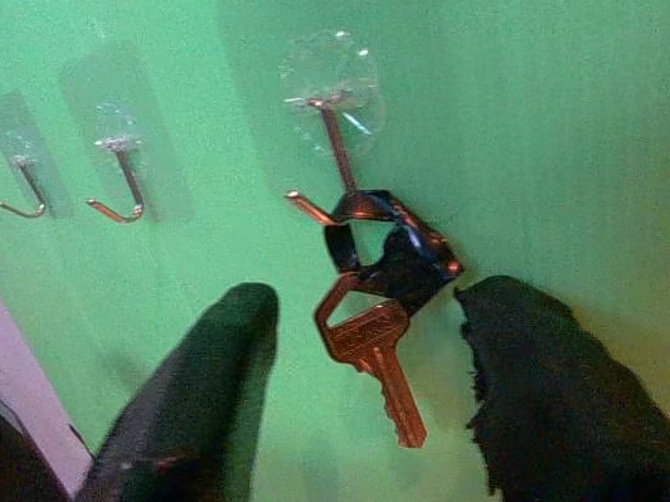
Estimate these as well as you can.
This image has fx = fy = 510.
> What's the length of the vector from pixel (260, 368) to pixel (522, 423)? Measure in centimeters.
roughly 4.4 cm
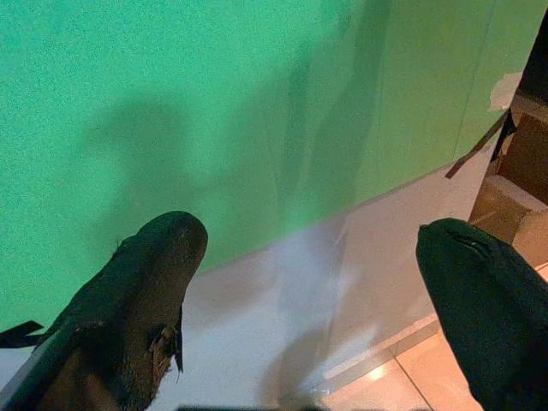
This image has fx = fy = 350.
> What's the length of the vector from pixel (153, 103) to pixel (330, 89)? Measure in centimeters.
roughly 14.5 cm
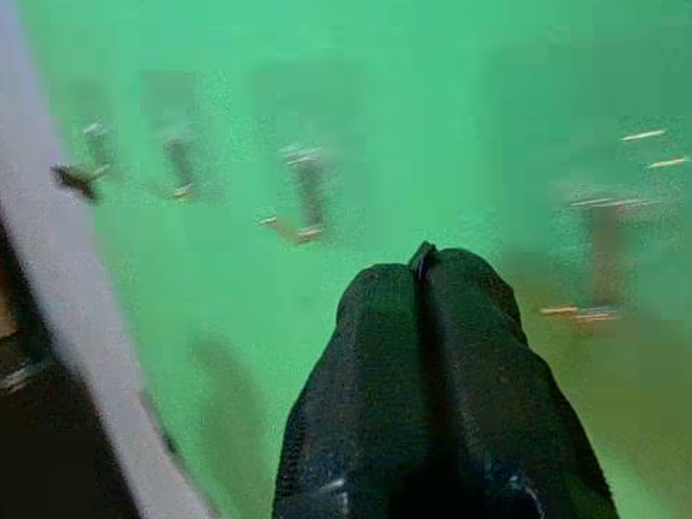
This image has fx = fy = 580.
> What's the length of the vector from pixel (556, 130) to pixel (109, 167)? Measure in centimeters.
roughly 27.8 cm
